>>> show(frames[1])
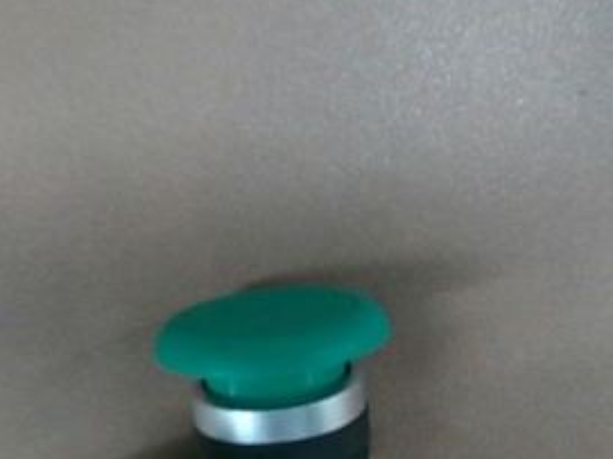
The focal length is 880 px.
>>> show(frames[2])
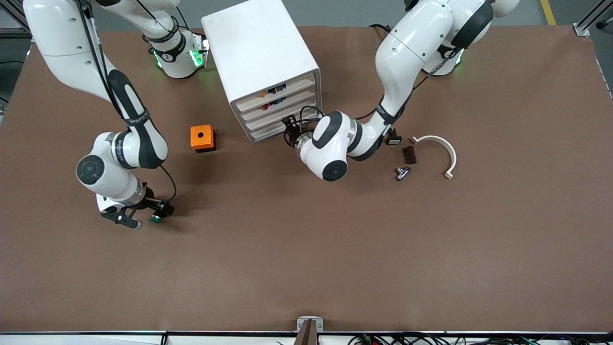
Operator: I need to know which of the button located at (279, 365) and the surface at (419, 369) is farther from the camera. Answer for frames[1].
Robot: That's the surface at (419, 369).
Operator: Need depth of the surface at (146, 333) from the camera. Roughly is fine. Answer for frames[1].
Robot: 16 centimetres, roughly.
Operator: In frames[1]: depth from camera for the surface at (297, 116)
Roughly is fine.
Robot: The surface at (297, 116) sits about 16 centimetres away.
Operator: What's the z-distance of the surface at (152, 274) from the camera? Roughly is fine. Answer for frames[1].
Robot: It's 16 centimetres away.
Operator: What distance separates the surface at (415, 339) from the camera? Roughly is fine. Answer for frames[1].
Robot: I'd say 16 centimetres.
